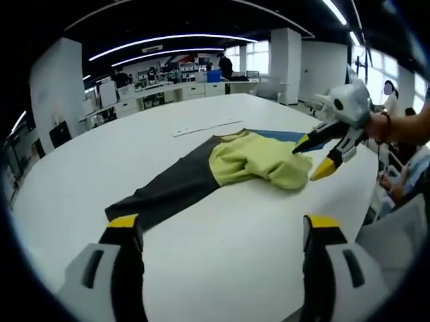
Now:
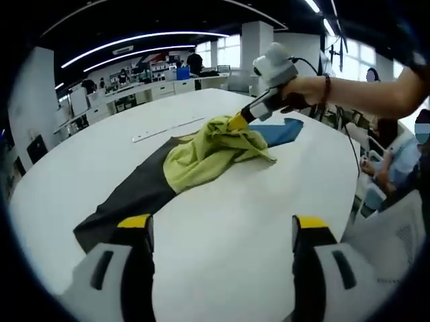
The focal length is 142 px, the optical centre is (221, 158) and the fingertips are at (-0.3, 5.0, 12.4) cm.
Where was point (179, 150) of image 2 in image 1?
[222, 148]
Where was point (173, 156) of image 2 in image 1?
[217, 153]
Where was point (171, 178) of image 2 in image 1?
[216, 172]
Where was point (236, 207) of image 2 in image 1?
[273, 203]
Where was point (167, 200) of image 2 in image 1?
[210, 191]
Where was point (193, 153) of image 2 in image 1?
[237, 152]
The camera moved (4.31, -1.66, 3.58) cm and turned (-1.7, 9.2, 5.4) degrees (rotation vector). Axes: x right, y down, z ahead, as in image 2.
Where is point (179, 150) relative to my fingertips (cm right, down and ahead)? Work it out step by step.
Same point in image 1: (222, 148)
Lens distortion: too large to triangulate
Depth by eye ≈ 34.3 cm
Right of the camera ≈ -10.6 cm
Down from the camera ≈ -1.9 cm
From the fingertips = (right, down, depth) - fingertips = (-10.6, -1.9, 34.3) - (-0.3, 5.0, 12.4) = (-10.3, -6.9, 21.9) cm
Between the fingers? no
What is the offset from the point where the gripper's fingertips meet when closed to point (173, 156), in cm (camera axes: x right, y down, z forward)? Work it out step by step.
Same point in image 1: (217, 153)
Lens distortion: too large to triangulate
Depth by eye ≈ 32.7 cm
Right of the camera ≈ -11.4 cm
Down from the camera ≈ -0.4 cm
From the fingertips = (right, down, depth) - fingertips = (-11.4, -0.4, 32.7) - (-0.3, 5.0, 12.4) = (-11.1, -5.4, 20.3) cm
Between the fingers? no
